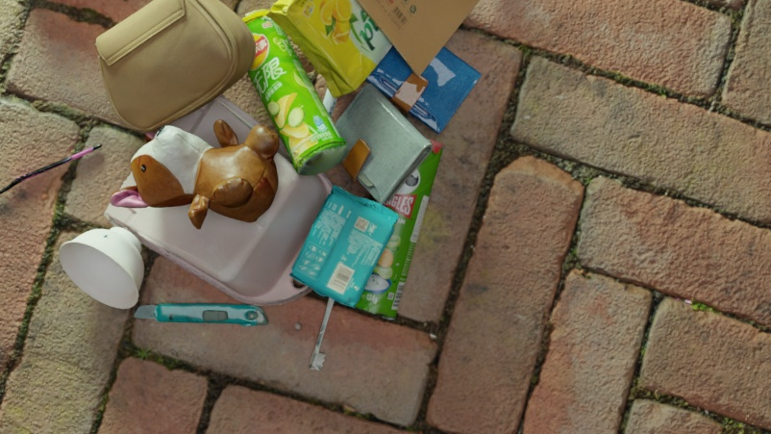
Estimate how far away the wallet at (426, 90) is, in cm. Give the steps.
Edges: (388, 50), (462, 103)
Real size: about 12.2 cm
Size in pixels = sqrt((462 - 388)^2 + (103 - 50)^2) = 91 px
Focal length: about 880 px
Depth = focal length * real size / size in pixels = 880 * 12.2 / 91 = 118.0 cm
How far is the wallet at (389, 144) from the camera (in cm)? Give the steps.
Edges: (342, 112), (408, 177)
Real size: about 11.8 cm
Size in pixels = sqrt((408 - 342)^2 + (177 - 112)^2) = 93 px
Depth = focal length * real size / size in pixels = 880 * 11.8 / 93 = 111.7 cm
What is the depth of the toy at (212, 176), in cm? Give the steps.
Edges: (111, 197), (273, 202)
Real size: about 19.5 cm
Size in pixels = sqrt((273 - 111)^2 + (202 - 197)^2) = 162 px
Depth = focal length * real size / size in pixels = 880 * 19.5 / 162 = 105.9 cm
